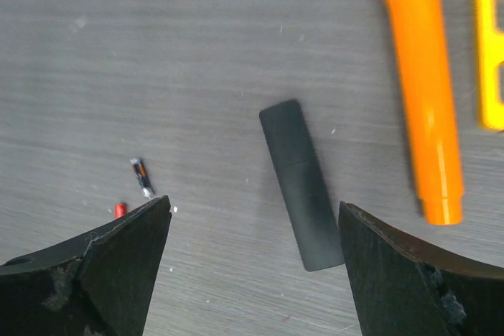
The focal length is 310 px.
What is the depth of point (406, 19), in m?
0.23
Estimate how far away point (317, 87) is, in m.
0.28
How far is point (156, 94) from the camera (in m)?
0.32
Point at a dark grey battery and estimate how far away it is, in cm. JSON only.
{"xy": [283, 123], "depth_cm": 28.0}
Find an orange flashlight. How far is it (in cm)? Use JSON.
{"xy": [416, 16], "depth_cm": 22.5}
